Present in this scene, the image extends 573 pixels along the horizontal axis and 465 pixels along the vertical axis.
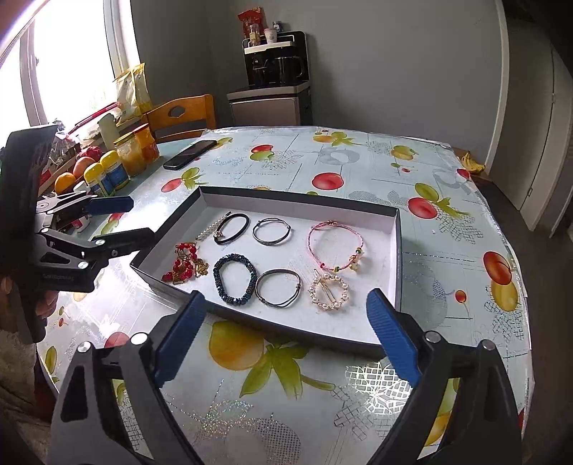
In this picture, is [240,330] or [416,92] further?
[416,92]

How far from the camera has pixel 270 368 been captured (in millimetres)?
171

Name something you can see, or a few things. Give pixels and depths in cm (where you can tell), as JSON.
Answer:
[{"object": "pearl hair clip", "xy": [211, 229], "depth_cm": 30.9}, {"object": "grey bangle", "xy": [271, 231]}]

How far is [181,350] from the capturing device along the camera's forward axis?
2.79 inches

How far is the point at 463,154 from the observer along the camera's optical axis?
93.8 cm

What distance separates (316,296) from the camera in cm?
21.7

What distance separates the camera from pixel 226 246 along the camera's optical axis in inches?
11.06

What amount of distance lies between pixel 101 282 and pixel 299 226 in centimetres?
32.9

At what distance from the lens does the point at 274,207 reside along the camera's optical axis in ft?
1.011

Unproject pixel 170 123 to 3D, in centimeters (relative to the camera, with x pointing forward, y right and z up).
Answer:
(77.0, -48.8, 47.7)

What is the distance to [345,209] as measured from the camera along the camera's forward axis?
0.270 meters

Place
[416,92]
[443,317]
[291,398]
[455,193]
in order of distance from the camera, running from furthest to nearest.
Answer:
[416,92]
[455,193]
[443,317]
[291,398]

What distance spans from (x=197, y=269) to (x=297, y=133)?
0.462 m

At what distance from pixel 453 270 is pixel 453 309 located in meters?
0.057

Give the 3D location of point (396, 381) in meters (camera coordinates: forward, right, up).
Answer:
(0.144, 0.099, -0.130)

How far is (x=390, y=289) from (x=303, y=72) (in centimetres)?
130.2

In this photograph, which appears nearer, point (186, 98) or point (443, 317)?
point (443, 317)

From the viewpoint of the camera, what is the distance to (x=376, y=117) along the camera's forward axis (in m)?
1.155
